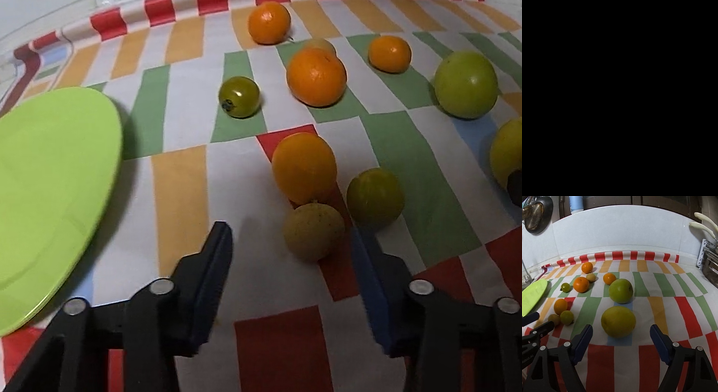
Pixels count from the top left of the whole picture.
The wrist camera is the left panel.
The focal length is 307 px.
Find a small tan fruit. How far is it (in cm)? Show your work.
Pixel: (313, 230)
Edges: (286, 247), (340, 215)
Span in the image = sqrt((340 - 286)**2 + (247 - 215)**2) = 63 px
True span ~ 2.7 cm
Depth = focal length * true span / span in the image = 307 * 2.7 / 63 = 13.2 cm
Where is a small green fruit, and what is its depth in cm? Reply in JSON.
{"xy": [375, 197], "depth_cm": 13.5}
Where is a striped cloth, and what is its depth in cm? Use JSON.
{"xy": [285, 361], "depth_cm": 10.5}
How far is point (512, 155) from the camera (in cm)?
13.5
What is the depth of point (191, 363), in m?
0.10
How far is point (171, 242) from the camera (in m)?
0.14
